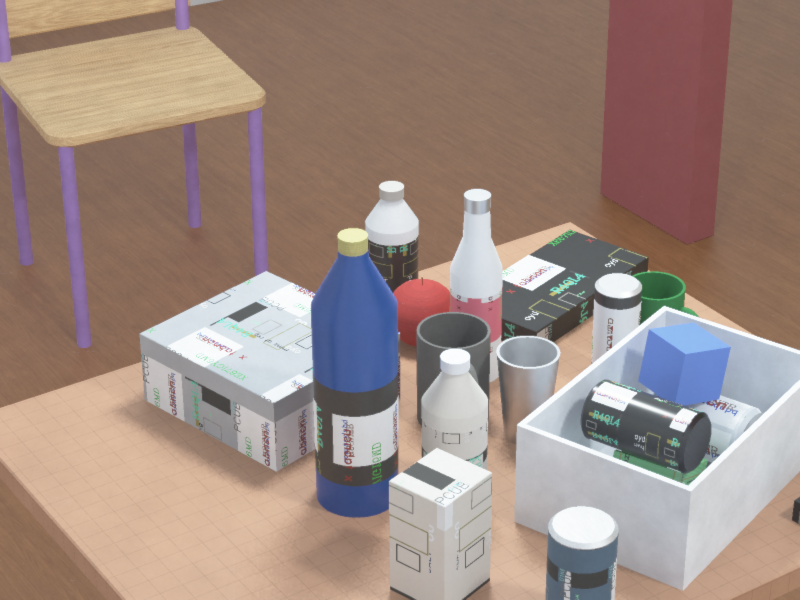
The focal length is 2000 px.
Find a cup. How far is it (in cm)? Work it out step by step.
Pixel: (525, 378)
Edges: (500, 391), (554, 386)
Size in pixels = sqrt((554 - 500)**2 + (391 - 386)**2) = 54 px
Real size ~ 6.0 cm
Distance from the camera = focal length * real size / size in pixels = 2000 * 6.0 / 54 = 222.2 cm
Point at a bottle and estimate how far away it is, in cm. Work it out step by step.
Pixel: (355, 383)
Edges: (313, 373), (397, 372)
Size in pixels = sqrt((397 - 313)**2 + (373 - 372)**2) = 84 px
Real size ~ 8.5 cm
Distance from the camera = focal length * real size / size in pixels = 2000 * 8.5 / 84 = 202.4 cm
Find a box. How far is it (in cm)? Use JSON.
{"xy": [560, 284], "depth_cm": 247.1}
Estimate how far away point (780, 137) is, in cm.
475.9
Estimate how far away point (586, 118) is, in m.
4.860
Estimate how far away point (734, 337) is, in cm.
219.6
